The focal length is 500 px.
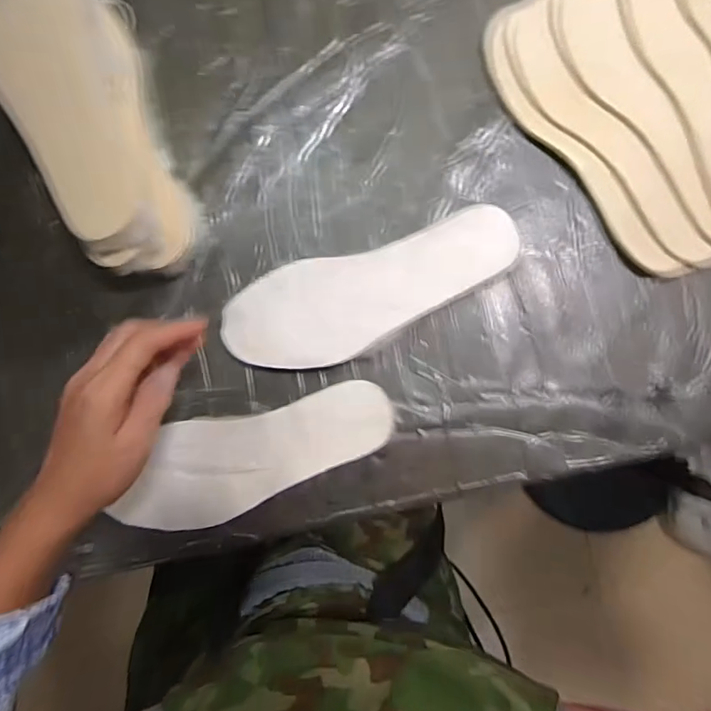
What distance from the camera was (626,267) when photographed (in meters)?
0.415

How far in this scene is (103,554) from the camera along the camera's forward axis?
0.432 m

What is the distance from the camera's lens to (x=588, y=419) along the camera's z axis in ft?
1.359

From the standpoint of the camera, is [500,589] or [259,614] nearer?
[259,614]

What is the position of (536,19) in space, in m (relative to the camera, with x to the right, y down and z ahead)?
(0.149, -0.277, 0.411)

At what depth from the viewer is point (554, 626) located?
1.097 metres

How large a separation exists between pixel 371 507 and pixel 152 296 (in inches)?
10.63

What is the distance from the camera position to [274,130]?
17.30 inches

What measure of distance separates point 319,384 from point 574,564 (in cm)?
95.8

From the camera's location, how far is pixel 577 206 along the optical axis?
0.420 m

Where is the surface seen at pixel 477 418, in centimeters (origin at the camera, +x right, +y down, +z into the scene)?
(10.2, 5.3, 42.0)

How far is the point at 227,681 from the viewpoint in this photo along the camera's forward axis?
27.4 centimetres

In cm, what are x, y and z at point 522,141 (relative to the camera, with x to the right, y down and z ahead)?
(14.2, -18.2, 42.5)

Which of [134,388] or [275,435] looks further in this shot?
[275,435]

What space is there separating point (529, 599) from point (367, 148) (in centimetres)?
108.4

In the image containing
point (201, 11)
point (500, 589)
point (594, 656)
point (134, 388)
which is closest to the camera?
point (134, 388)

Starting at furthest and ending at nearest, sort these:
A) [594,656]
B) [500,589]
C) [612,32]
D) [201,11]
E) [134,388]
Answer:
[500,589]
[594,656]
[201,11]
[612,32]
[134,388]

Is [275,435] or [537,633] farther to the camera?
[537,633]

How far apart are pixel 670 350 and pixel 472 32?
1.037 ft

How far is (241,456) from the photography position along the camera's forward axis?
0.419 m

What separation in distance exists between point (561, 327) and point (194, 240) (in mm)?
324

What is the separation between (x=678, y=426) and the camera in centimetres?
41.0

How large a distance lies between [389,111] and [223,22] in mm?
172
